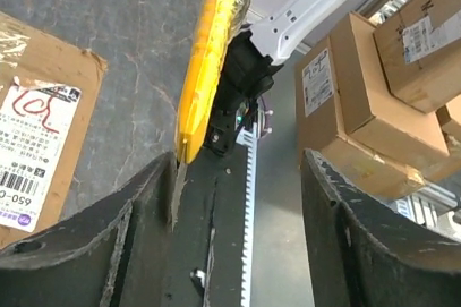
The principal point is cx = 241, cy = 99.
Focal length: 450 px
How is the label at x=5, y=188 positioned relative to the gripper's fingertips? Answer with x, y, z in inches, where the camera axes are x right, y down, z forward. -6.2, 1.6, 5.8
